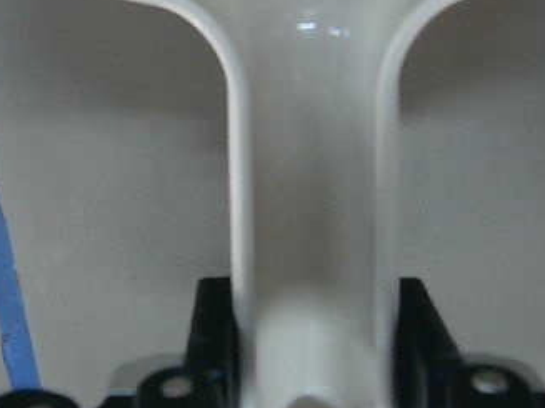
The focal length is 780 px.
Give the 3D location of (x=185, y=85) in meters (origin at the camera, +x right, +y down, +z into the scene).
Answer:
(-0.024, -0.033, 0.217)

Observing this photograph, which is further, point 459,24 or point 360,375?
point 459,24

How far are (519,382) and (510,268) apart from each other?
127mm

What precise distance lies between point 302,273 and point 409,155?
8.2 cm

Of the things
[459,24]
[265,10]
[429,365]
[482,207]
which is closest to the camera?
[429,365]

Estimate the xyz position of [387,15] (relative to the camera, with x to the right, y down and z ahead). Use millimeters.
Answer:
(21, -35, 143)

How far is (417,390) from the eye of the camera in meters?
0.134

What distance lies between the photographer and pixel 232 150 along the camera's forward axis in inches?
5.71

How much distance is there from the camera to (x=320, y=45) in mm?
149

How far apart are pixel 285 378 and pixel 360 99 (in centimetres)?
5.6

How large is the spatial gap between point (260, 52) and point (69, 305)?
13.3 cm

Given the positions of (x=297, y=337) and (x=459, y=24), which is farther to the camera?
(x=459, y=24)

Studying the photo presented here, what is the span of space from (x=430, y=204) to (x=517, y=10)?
0.195 ft

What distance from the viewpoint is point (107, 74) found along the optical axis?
0.710 ft

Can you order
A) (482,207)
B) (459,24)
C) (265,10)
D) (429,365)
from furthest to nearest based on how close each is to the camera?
(482,207), (459,24), (265,10), (429,365)

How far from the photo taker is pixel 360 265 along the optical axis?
149mm

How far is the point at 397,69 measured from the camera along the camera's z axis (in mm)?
141

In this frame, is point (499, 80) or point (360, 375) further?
point (499, 80)

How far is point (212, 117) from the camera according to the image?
22.0 cm

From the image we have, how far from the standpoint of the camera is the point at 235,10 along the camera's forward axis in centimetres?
14.5

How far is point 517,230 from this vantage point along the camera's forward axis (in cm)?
23.0

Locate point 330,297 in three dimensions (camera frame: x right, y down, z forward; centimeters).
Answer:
(1.1, 1.8, 15.3)

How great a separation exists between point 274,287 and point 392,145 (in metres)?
0.035
